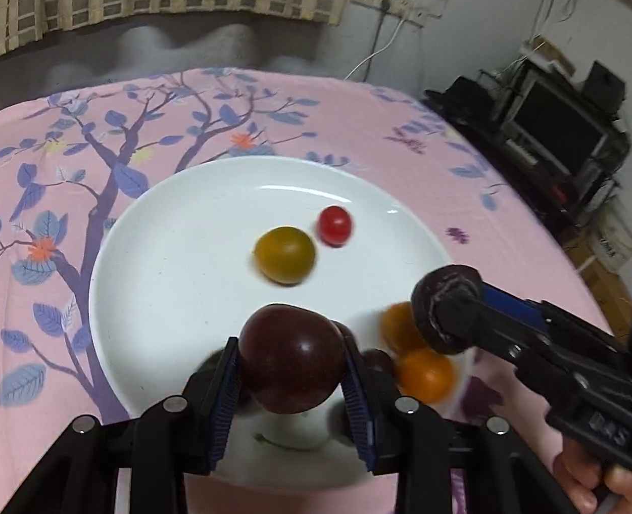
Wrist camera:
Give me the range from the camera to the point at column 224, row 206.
Estimated at 24.2 cm.
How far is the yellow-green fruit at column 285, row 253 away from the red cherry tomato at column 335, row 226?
Roughly 5.9 cm in a straight line.
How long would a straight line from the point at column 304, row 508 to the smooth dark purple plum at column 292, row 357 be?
It's about 10.8 cm.
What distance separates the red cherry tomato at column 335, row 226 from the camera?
Close to 23.8 cm.
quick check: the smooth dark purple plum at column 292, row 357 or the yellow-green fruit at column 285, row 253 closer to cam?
It looks like the smooth dark purple plum is nearer.
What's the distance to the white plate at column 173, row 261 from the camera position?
Close to 19.9 cm.
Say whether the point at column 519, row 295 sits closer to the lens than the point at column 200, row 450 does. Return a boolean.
False
